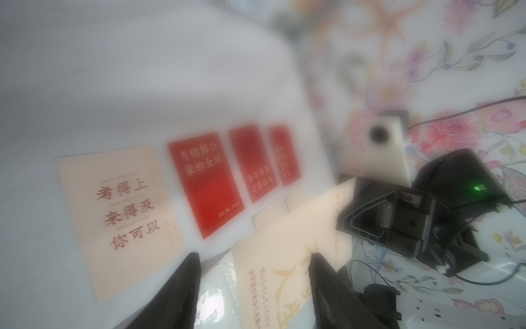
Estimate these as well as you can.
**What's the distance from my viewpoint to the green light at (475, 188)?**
209 millimeters

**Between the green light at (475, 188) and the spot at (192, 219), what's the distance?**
354 millimeters

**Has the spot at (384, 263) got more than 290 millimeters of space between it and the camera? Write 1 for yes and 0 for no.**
1

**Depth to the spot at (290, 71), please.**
610 millimeters

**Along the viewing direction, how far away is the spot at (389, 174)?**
223 millimeters

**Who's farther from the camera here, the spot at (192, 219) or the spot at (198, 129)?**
The spot at (198, 129)

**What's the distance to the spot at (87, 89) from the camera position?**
214 millimeters

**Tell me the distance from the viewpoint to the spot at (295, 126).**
556 millimeters

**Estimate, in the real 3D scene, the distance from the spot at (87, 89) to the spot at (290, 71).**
535 millimeters

